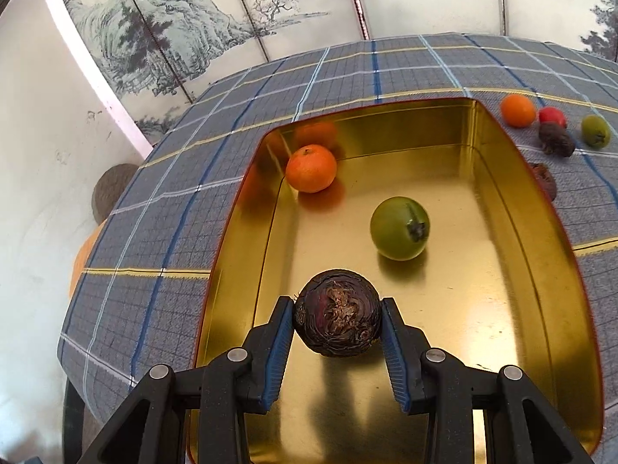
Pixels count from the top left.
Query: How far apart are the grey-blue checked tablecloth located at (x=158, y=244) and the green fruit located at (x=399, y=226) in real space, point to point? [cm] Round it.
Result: approx. 24 centimeters
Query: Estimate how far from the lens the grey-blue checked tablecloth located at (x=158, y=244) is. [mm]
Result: approx. 240 millimeters
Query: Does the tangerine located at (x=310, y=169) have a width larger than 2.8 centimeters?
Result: yes
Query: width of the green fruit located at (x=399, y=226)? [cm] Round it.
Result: approx. 3 centimeters
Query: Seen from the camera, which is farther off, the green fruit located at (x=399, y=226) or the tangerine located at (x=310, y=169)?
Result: the tangerine
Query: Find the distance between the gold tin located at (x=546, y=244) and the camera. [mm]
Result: approx. 107 millimeters
